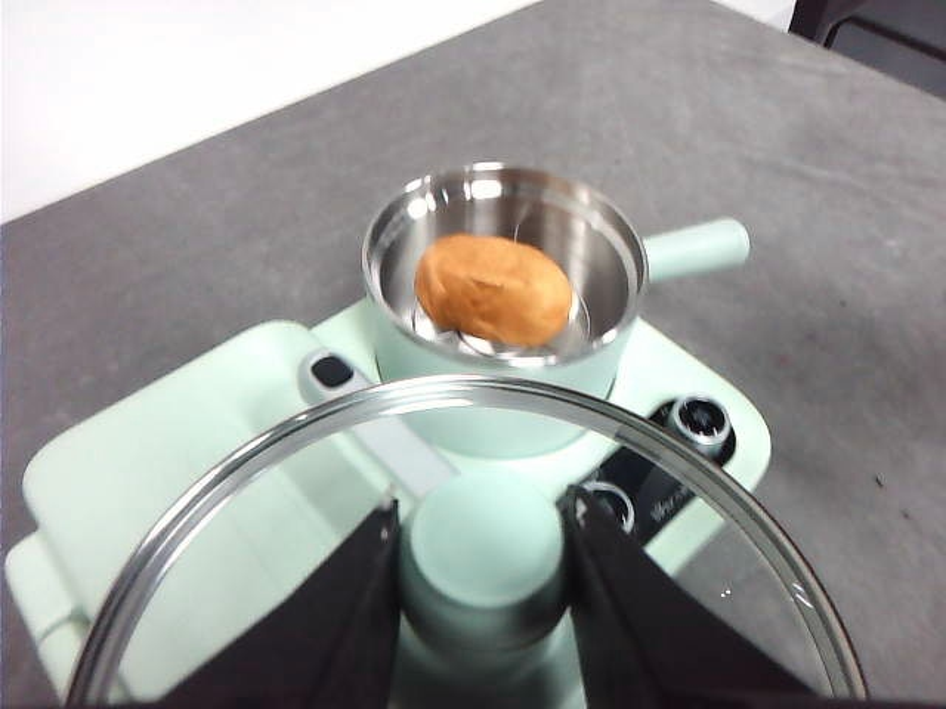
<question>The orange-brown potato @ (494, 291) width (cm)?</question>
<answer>5.9 centimetres or so.</answer>
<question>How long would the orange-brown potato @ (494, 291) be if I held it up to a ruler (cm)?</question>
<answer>Approximately 8.9 centimetres.</answer>
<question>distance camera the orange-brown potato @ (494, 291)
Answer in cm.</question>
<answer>The orange-brown potato @ (494, 291) sits about 36.2 centimetres away.</answer>
